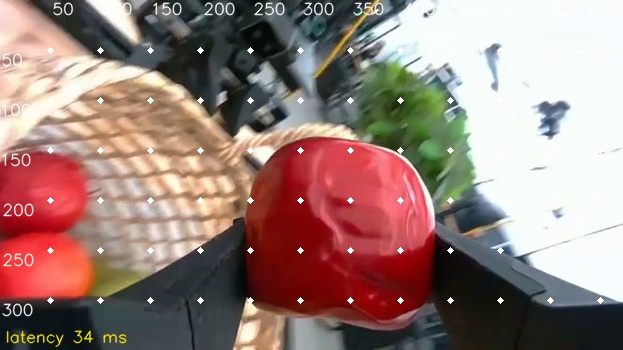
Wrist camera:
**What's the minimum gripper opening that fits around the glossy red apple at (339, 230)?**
55 millimeters.

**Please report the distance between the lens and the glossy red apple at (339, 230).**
82 millimeters.

